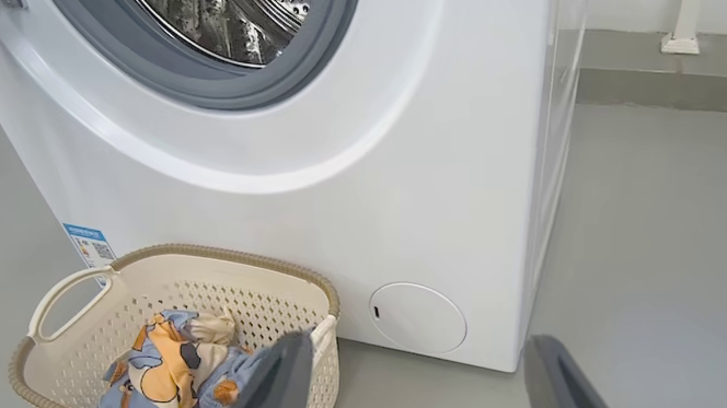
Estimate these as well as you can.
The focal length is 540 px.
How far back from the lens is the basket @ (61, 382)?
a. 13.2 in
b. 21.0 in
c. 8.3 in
b
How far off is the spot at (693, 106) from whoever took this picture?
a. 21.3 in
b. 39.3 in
b
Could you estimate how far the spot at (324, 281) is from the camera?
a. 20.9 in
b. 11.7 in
a
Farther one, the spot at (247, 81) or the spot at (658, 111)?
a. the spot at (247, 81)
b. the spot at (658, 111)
b
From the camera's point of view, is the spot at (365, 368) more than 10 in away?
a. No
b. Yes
b
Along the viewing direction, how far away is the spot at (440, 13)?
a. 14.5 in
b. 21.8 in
a
